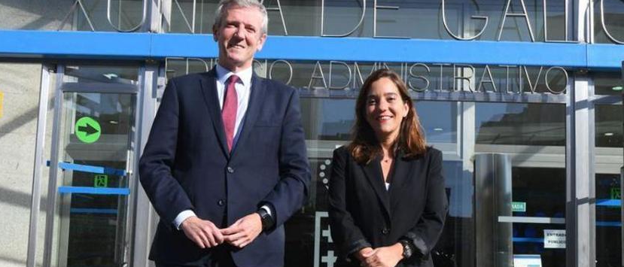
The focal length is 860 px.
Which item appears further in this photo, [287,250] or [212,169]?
[287,250]

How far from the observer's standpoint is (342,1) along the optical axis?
19.0 feet

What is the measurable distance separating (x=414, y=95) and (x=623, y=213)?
150cm

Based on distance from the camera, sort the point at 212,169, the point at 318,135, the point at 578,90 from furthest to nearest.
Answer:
the point at 318,135, the point at 578,90, the point at 212,169

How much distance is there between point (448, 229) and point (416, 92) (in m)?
1.84

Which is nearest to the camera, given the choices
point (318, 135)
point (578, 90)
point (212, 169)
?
point (212, 169)

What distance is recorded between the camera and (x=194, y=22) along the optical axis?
222 inches

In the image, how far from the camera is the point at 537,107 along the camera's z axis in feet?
22.2

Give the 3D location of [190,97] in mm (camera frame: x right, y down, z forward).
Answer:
(-305, -90, 2172)

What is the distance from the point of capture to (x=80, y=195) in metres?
5.52

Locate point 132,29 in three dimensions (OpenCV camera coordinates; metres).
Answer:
(-1.16, -0.67, 5.60)

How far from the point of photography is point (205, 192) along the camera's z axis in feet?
6.77

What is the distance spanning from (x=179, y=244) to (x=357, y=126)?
0.80m

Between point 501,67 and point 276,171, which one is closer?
point 276,171

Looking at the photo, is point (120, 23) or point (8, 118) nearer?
point (120, 23)

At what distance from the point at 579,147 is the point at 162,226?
394cm

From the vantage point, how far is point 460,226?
23.2ft

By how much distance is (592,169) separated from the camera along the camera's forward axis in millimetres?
5448

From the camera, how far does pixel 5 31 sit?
553cm

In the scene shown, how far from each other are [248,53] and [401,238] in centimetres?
69

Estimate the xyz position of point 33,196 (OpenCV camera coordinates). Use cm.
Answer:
(-175, 40, 547)

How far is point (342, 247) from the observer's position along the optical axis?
241 centimetres

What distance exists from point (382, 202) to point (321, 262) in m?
4.46
